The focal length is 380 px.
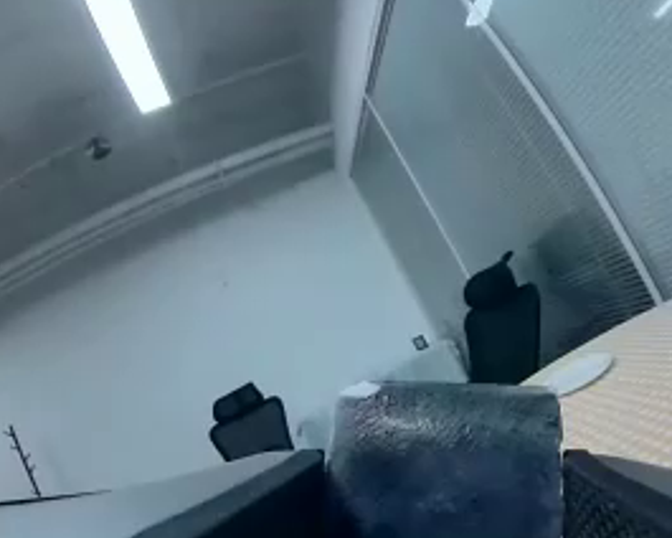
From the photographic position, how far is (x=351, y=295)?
9.924 feet

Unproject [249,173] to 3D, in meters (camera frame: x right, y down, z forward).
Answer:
(-0.702, -0.751, 3.104)

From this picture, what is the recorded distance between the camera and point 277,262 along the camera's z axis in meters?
3.150

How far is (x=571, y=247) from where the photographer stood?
3.767 ft

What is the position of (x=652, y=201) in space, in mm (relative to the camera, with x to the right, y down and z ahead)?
(814, -182, 773)

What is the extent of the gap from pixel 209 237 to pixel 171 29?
1605 millimetres

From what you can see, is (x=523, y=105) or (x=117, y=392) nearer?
(x=523, y=105)

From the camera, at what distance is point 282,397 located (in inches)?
114.40

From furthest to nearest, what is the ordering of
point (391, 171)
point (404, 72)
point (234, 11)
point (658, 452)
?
point (234, 11) > point (391, 171) > point (404, 72) > point (658, 452)

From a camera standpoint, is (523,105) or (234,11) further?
(234,11)

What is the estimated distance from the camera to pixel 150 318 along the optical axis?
3150 mm

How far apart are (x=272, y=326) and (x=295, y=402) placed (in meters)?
0.603

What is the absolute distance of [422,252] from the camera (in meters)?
2.425

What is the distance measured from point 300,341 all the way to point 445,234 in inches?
58.78

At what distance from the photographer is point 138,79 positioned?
201.1cm

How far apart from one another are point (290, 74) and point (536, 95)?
251.1 centimetres

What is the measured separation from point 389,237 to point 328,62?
4.366 ft

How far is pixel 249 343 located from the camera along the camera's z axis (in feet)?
9.922

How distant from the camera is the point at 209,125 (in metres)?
3.216

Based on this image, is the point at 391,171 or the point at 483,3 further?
the point at 391,171

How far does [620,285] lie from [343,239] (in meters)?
2.314

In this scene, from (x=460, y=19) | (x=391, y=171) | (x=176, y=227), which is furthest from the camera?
(x=176, y=227)

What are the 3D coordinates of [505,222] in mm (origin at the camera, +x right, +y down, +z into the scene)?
(687, -196, 1458)
